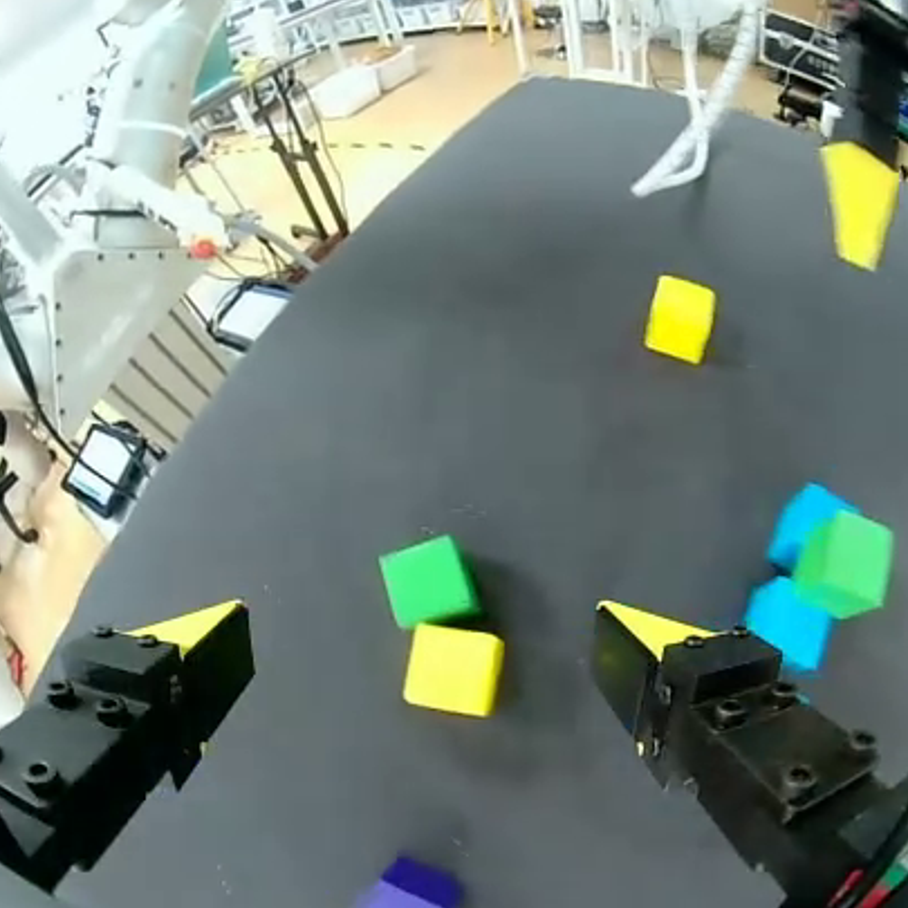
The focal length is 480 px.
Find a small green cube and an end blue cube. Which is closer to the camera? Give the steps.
Small green cube: at (427, 577), depth ~ 17.7 cm
End blue cube: at (794, 626), depth ~ 13.4 cm
Compare the depths: 13.4 < 17.7
Closer: end blue cube
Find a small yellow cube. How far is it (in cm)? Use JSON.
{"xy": [680, 314], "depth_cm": 21.2}
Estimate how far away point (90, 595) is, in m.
0.239
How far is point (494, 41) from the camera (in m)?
2.740
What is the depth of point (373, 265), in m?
0.321
